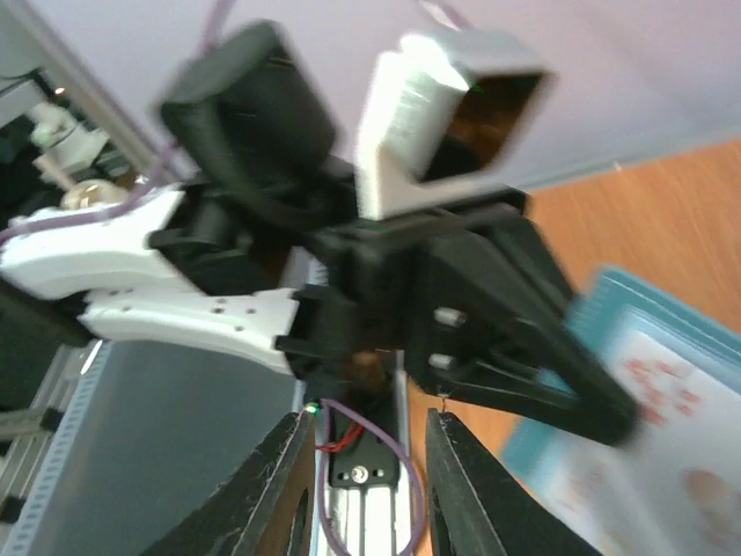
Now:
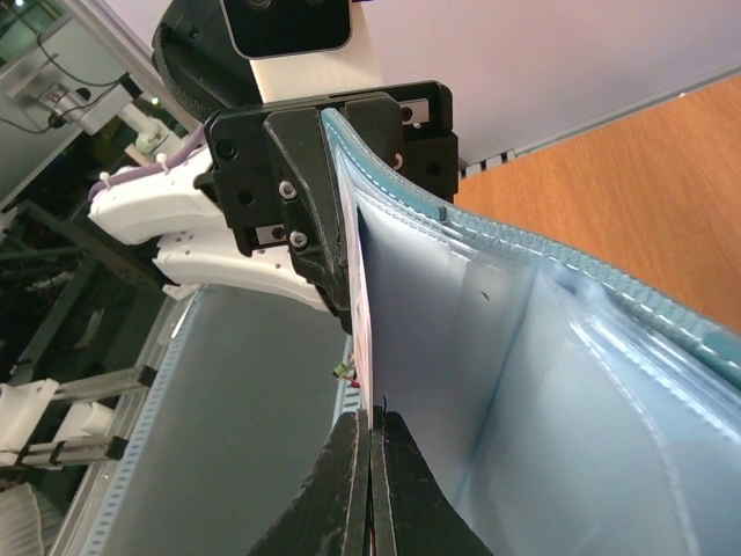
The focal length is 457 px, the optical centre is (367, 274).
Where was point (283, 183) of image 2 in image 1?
moved
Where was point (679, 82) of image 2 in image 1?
[610, 151]
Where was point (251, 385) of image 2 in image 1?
[185, 434]
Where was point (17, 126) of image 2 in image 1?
out of view
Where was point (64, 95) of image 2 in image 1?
out of view
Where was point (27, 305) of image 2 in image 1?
out of view
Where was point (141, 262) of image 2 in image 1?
[70, 311]
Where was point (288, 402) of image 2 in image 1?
[231, 457]
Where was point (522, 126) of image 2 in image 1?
hidden
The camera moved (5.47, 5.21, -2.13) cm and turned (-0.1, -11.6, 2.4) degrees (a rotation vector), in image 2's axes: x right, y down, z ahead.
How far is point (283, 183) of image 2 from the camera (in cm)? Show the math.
In image 1: it moved, so can't triangulate
Estimated depth ≈ 16.5 cm
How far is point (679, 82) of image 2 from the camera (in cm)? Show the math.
In image 1: (610, 151)
Lens distortion: small
Without the rotation = (610, 151) rotated by (0.1, 11.6, -2.4) degrees = (739, 119)
Parallax in x = 739 - 679 = 60 px
Pixels from centre = 739 - 367 = 372 px
Depth = (focal length · move right - pixels from centre · move ahead) / parallax = (457 · 5.47 - 372 · (-2.13)) / 60 = (2499.79 - (-792.36)) / 60 = 3292.15 / 60 = 54.9 cm
